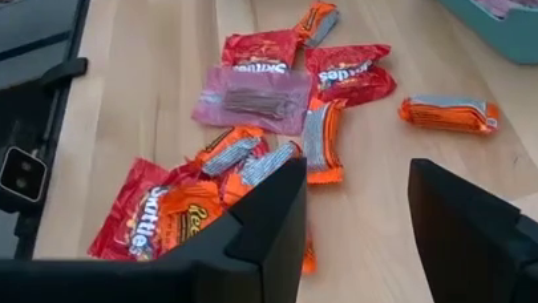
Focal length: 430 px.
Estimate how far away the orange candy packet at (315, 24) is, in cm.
45.7
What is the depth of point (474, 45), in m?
0.393
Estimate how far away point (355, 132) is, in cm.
36.8
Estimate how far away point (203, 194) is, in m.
0.329
